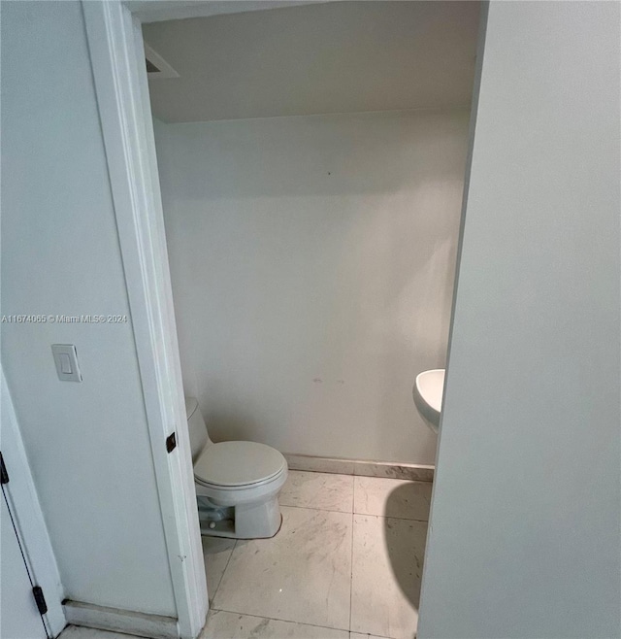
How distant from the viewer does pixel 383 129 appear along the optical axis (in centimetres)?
152

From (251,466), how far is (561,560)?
3.97 feet

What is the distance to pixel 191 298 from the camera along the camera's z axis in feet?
6.14

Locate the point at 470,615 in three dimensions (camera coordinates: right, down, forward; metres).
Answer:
(0.51, 0.95, 1.01)

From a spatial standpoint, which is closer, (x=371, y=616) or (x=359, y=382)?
(x=371, y=616)

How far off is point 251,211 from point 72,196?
3.14ft

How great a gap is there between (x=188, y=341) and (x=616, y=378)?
1.89 meters

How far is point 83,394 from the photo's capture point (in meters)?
0.99

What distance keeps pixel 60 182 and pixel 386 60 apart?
3.52 feet

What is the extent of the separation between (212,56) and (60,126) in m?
0.53

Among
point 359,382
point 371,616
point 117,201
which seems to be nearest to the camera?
point 117,201

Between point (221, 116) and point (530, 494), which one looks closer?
point (530, 494)

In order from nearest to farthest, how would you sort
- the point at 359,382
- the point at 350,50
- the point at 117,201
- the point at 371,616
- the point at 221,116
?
the point at 117,201
the point at 350,50
the point at 371,616
the point at 221,116
the point at 359,382

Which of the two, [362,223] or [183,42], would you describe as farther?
[362,223]

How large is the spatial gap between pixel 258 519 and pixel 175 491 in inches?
28.2

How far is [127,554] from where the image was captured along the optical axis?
3.75ft

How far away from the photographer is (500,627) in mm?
1001

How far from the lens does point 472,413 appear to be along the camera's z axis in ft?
2.73

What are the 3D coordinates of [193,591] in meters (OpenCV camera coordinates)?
(-0.43, 1.01, 1.17)

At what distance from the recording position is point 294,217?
1.67 m

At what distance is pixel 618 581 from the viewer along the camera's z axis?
0.89 meters

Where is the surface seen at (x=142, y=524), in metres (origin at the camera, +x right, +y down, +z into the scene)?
(-0.59, 0.71, 1.10)

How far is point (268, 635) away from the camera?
1.20 meters
